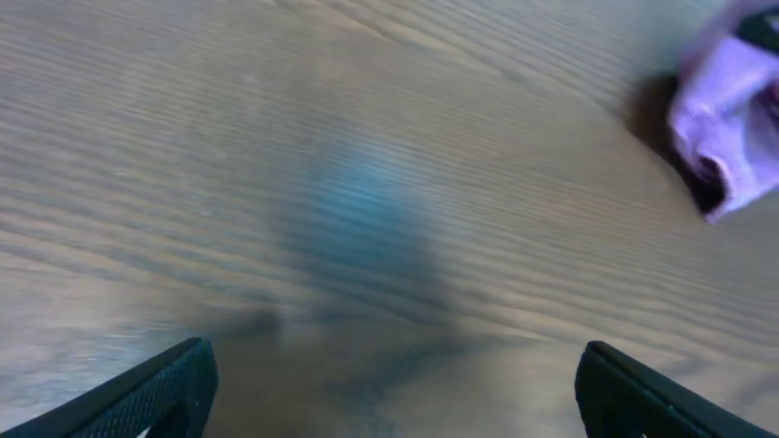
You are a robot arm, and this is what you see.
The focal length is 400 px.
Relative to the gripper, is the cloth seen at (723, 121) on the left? No
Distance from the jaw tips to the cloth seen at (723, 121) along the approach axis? 0.197 m
